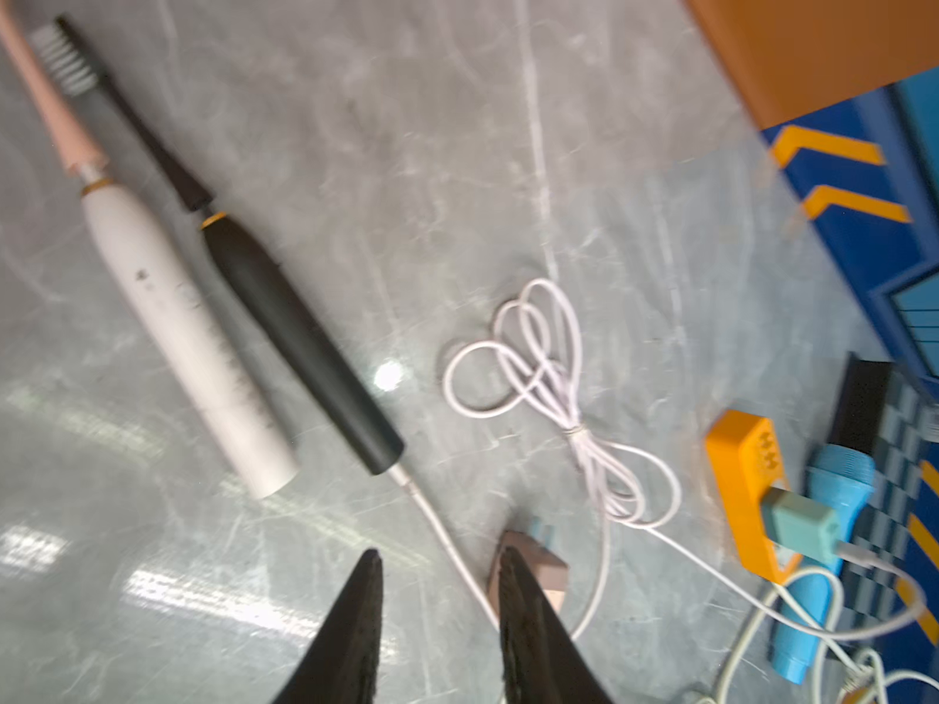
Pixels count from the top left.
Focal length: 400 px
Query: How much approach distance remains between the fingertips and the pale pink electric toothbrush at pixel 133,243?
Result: Around 9 cm to go.
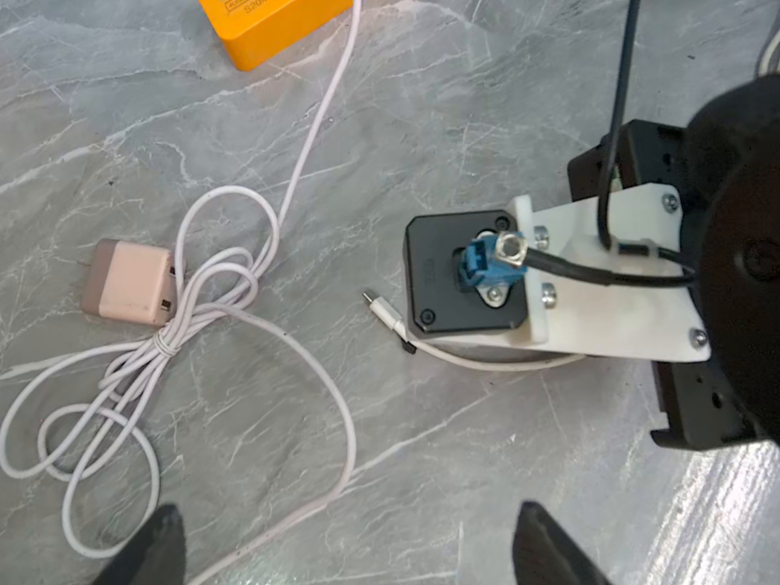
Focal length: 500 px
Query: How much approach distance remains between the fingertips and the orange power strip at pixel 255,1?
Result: Around 28 cm to go.
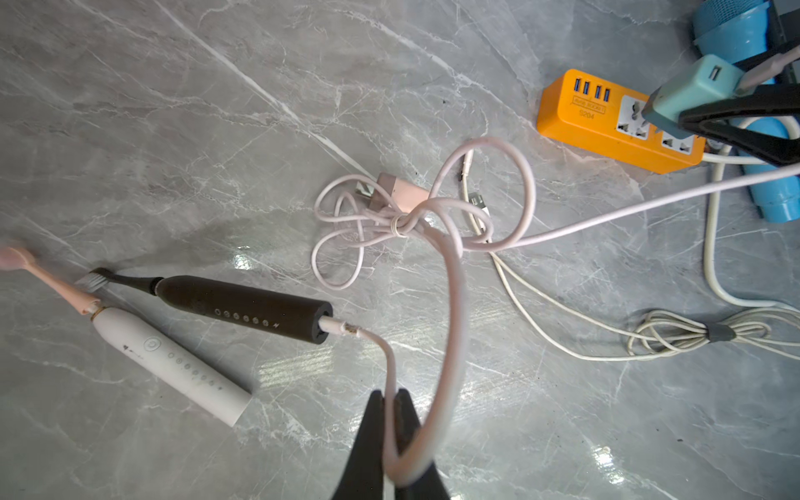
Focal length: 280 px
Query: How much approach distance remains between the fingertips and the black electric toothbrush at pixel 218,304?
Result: Around 9 cm to go.
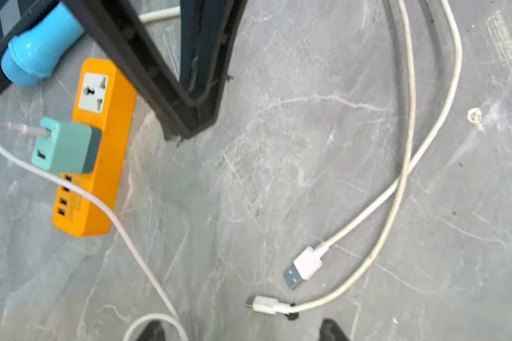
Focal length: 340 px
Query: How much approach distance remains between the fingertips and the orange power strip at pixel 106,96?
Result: Around 24 cm to go.
